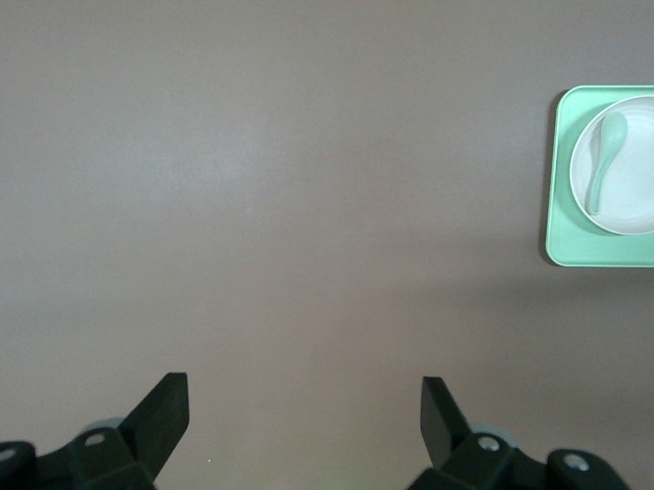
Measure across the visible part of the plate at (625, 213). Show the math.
Real size ≈ 18.5 cm
Edges: (611, 105), (611, 232)
Size in pixels = 232 - 105 = 127 px
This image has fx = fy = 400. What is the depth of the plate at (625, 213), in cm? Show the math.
Distance from the camera = focal length × real size / size in pixels = 400 × 18.5 / 127 = 58.3 cm
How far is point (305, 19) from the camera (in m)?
0.574
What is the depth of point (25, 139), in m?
0.605
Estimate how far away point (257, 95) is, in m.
0.590
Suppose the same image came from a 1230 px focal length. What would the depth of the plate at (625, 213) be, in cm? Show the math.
Distance from the camera = focal length × real size / size in pixels = 1230 × 18.5 / 127 = 179.2 cm
